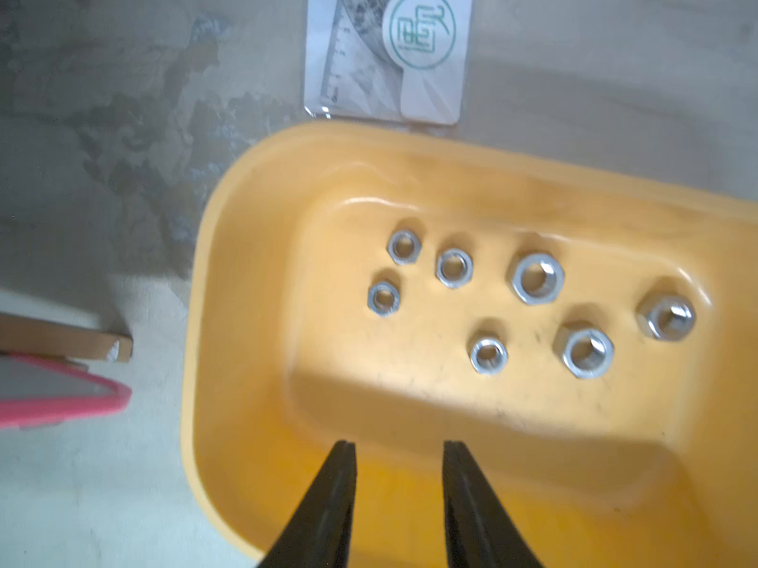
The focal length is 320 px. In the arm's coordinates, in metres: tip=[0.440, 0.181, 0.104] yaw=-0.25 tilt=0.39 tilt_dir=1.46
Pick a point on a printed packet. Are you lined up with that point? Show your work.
Printed packet: at (387, 58)
Where the gripper would land: (410, 364)
Offset right in the picture ≈ -0.012 m
Offset up in the picture ≈ 0.148 m
Picture right, in the arm's axes = (cos(yaw), sin(yaw)) = (cos(-0.25), sin(-0.25)) = (0.969, -0.247)
Picture up, in the arm's axes = (-sin(yaw), cos(yaw)) = (0.247, 0.969)
Move = offset right × picture right + offset up × picture up = -0.012 × (0.969, -0.247) + 0.148 × (0.247, 0.969) = (0.025, 0.146) m
Goal = tip + move = (0.440, 0.181) + (0.025, 0.146) = (0.465, 0.327) m
Length of the move = √(0.025² + 0.146²) = 0.148 m
Lined up (within 0.02 m)? 0.148 ≥ 0.02, so no
